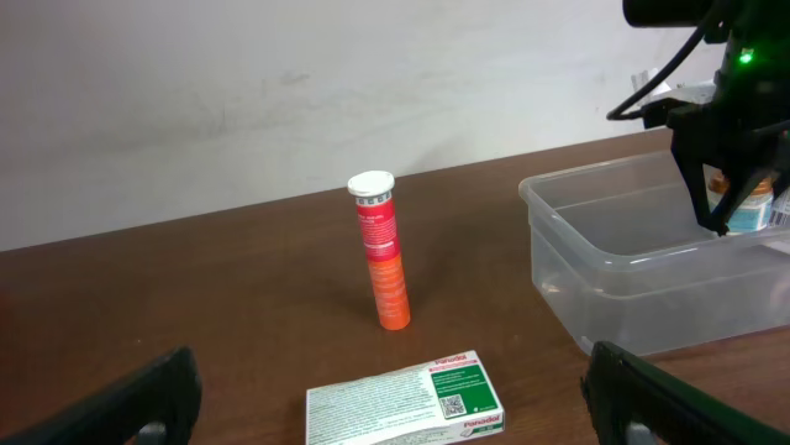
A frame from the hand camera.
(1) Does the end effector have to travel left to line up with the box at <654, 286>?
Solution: No.
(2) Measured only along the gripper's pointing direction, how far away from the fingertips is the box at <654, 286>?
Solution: 13.2cm ahead.
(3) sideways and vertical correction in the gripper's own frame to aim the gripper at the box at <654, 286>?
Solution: Shift 15.9cm to the right and 7.0cm down.
